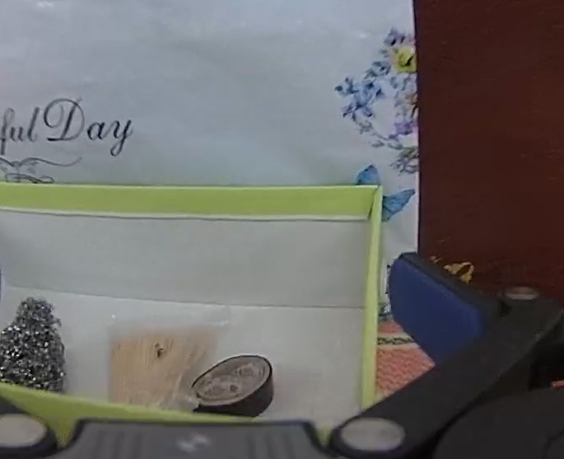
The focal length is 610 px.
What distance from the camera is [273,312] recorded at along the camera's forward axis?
379 millimetres

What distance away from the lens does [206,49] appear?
11.85 inches

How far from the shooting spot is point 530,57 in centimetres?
28.4

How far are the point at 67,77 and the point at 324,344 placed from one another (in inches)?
8.31

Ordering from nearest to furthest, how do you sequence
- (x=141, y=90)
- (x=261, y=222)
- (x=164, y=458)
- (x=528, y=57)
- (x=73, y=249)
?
1. (x=164, y=458)
2. (x=528, y=57)
3. (x=141, y=90)
4. (x=261, y=222)
5. (x=73, y=249)

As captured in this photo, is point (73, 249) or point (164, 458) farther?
point (73, 249)

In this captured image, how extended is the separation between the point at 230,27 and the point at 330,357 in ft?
0.620

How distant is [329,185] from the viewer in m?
0.329

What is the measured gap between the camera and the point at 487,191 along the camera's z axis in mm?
327

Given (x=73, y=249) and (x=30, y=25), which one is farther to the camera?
(x=73, y=249)

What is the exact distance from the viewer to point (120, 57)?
1.013 ft

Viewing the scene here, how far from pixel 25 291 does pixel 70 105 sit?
0.157m

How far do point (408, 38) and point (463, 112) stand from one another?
4.9cm

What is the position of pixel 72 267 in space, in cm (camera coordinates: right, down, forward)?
(-13.7, 2.8, 39.0)

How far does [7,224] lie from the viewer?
38.0cm

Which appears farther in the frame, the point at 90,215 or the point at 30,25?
the point at 90,215

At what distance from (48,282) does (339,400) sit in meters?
0.215

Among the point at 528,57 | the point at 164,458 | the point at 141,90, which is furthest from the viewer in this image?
the point at 141,90

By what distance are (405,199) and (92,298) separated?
21.6cm

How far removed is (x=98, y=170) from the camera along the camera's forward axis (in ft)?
1.143

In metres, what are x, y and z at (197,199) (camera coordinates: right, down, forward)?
(-0.047, -0.017, 0.342)

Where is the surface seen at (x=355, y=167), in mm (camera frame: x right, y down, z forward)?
(39, -32, 327)

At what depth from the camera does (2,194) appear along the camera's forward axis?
367 millimetres
